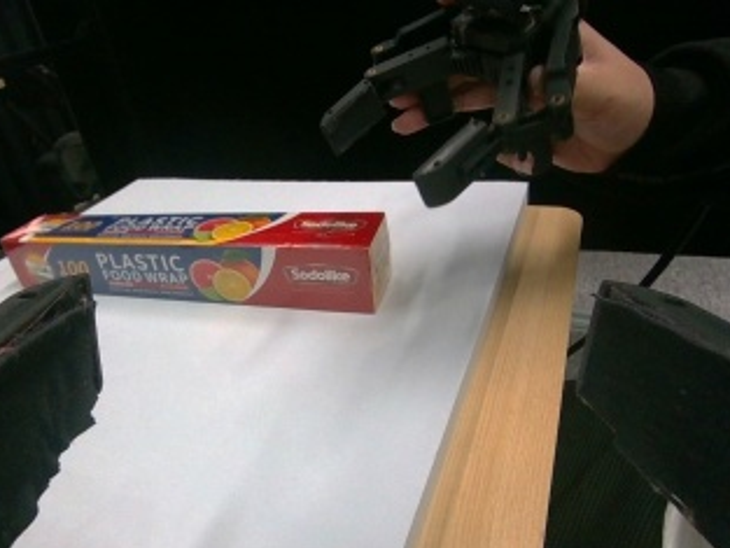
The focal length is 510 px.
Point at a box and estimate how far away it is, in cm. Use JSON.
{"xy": [304, 262], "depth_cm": 34.3}
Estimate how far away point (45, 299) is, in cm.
8.1
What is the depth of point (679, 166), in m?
0.32
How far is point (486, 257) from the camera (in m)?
0.38
